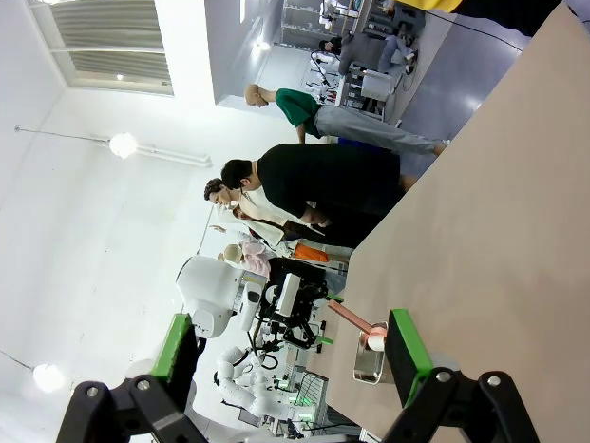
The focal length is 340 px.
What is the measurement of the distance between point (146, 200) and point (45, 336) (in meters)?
2.20

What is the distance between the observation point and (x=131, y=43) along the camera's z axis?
3.28 meters

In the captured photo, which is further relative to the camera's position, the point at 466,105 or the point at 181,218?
the point at 181,218

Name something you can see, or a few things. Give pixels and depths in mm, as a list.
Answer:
- pan (369, 360): 741 mm

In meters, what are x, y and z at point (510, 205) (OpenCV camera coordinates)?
(0.295, -0.023, 0.407)

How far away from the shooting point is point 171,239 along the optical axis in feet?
13.30

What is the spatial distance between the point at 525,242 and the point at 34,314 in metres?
4.65

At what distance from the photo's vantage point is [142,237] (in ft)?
13.03

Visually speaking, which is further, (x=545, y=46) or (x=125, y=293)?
(x=125, y=293)

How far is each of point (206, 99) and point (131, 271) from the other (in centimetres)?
224.2

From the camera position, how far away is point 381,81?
419.7 cm

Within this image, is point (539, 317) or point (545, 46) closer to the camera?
point (539, 317)

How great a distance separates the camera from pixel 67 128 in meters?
3.77

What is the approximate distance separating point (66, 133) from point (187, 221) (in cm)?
211.1

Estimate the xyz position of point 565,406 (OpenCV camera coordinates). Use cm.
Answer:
(25.3, 17.1, 21.3)

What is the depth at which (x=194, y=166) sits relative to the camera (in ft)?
14.62

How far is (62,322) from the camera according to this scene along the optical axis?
11.014 ft

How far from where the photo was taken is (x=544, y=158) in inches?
13.56
